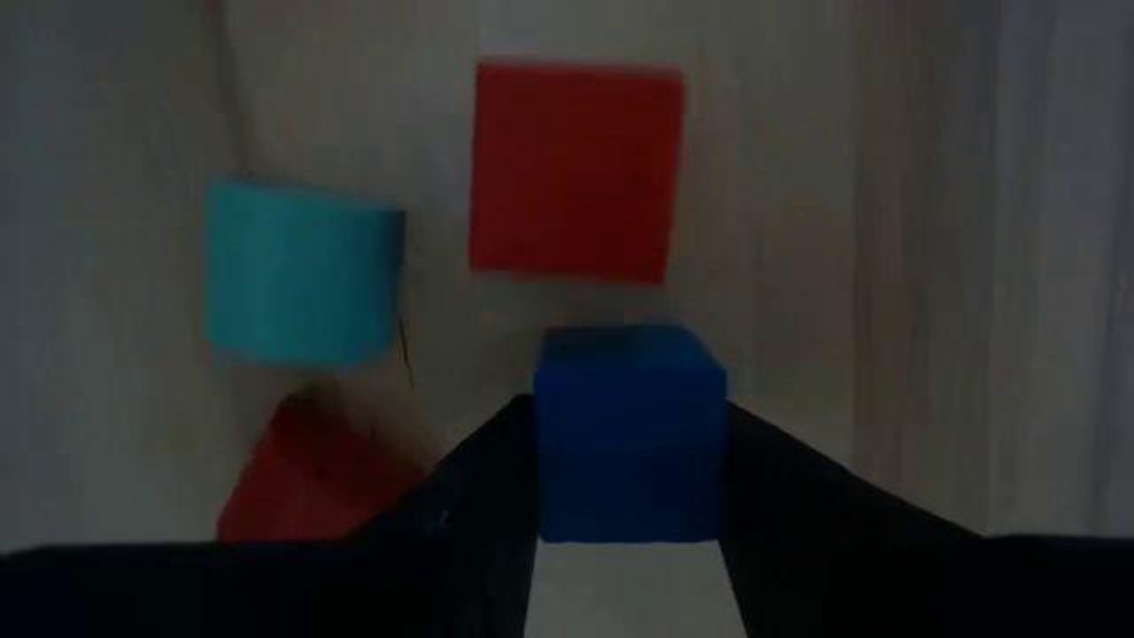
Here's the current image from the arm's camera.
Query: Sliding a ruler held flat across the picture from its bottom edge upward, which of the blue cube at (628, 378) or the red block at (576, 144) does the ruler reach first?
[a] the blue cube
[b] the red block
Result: a
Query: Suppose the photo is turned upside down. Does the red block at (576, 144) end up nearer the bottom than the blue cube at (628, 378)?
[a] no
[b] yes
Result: b
